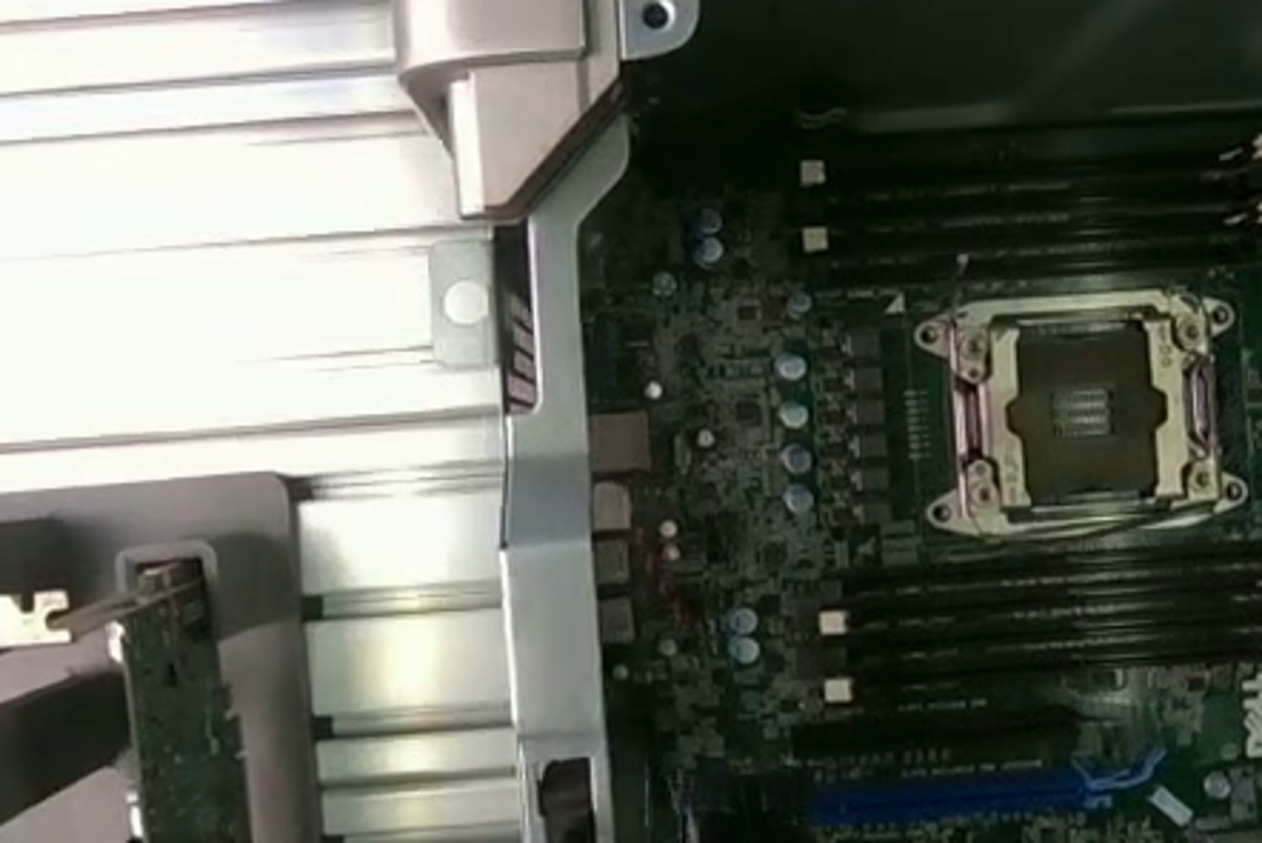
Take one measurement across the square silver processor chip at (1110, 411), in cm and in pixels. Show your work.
Real size ≈ 8.3 cm
Edges: (956, 423), (1215, 403)
Size in pixels = √((1215 - 956)² + (423 - 403)²) = 260 px
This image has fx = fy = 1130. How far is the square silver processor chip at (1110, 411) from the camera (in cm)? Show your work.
Depth = focal length × real size / size in pixels = 1130 × 8.3 / 260 = 36.1 cm
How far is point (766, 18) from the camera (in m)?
0.224
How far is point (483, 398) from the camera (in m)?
0.372
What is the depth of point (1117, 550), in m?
0.353
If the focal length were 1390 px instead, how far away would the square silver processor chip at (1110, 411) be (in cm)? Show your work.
Depth = focal length × real size / size in pixels = 1390 × 8.3 / 260 = 44.4 cm
